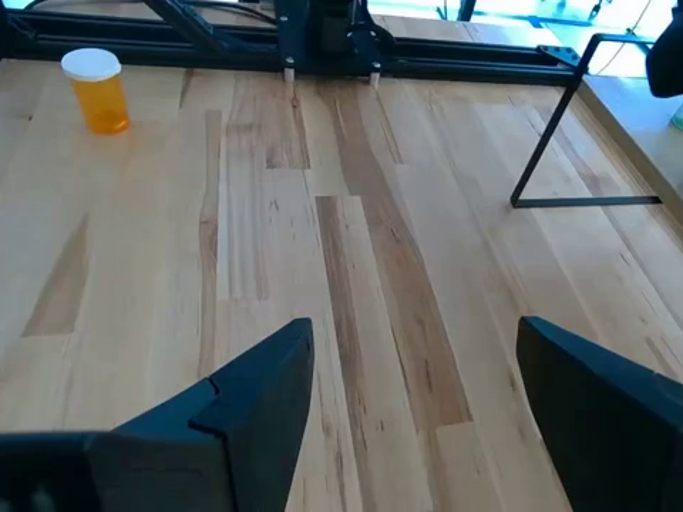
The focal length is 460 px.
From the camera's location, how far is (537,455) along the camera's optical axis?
30.2 cm

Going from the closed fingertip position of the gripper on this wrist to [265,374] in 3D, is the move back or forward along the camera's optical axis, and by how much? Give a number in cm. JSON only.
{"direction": "back", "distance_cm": 3.2}

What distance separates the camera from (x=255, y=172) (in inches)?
17.77

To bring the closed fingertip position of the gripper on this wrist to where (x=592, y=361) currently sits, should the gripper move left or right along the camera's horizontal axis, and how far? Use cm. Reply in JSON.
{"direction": "right", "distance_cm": 2.4}

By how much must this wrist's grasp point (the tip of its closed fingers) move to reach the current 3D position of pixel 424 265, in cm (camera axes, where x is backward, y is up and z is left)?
(-29.2, 1.1, -5.4)

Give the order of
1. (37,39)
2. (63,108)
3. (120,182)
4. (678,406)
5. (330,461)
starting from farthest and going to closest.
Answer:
(37,39)
(63,108)
(120,182)
(330,461)
(678,406)

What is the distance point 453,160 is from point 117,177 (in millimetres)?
332

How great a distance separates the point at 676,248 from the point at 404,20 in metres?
0.491

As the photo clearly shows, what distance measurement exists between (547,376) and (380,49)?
587mm

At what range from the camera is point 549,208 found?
46.9cm

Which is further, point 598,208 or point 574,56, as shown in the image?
point 574,56

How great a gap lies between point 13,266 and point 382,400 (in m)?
0.286

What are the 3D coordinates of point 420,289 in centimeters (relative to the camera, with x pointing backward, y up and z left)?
(-38.4, -2.8, -6.7)

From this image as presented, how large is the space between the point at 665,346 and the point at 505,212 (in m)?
0.185

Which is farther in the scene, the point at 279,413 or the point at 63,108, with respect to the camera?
the point at 63,108

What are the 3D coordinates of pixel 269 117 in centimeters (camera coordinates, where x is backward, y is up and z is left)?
(-51.0, 15.1, 7.7)

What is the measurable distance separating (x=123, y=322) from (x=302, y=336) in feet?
0.931

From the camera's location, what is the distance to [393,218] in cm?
43.3

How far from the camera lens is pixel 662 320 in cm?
38.8

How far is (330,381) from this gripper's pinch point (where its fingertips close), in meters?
0.227

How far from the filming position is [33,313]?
0.334 metres

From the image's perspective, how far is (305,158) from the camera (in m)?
0.472

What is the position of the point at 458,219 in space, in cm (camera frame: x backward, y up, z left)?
(-44.2, 3.5, -11.5)

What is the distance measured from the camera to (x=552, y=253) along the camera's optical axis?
426 millimetres

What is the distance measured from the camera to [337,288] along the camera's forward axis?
37.5 centimetres

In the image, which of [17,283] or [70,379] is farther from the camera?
[17,283]

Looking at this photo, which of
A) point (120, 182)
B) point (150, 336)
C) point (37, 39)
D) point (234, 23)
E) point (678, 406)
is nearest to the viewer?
point (678, 406)
